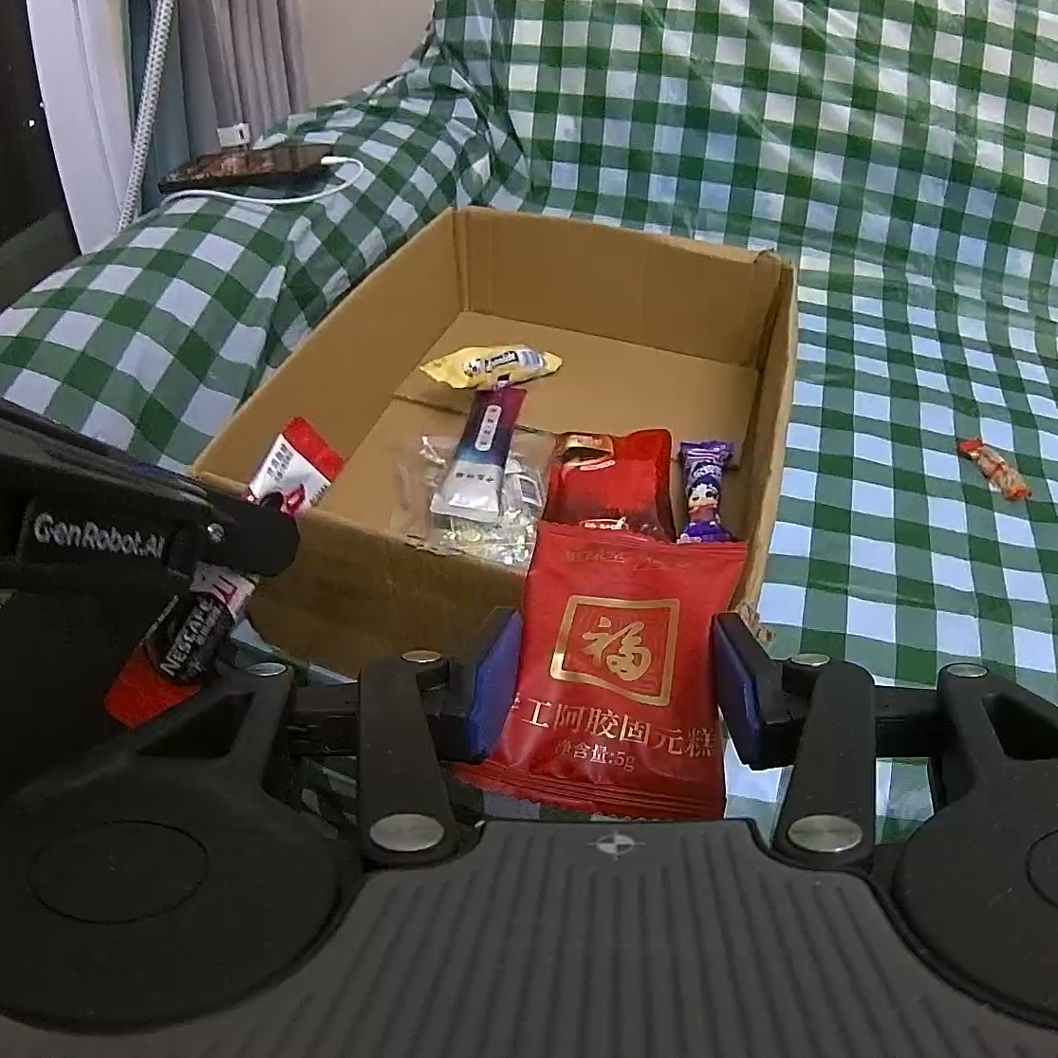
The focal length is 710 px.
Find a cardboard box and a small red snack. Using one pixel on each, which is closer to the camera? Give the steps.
Cardboard box: pixel (669, 331), depth ≈ 58.2 cm
Small red snack: pixel (605, 481), depth ≈ 43.6 cm
Depths: 43.6 < 58.2
Closer: small red snack
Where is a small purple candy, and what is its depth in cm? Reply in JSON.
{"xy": [706, 460], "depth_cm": 45.8}
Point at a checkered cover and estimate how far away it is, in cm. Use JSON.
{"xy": [1011, 164], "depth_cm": 65.6}
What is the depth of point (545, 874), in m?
0.05
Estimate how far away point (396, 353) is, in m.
0.51
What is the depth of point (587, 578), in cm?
15.8
